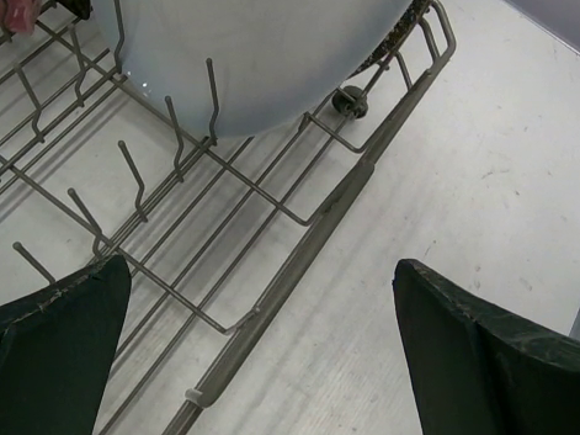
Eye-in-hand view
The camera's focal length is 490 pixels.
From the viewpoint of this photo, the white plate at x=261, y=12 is 298 mm away.
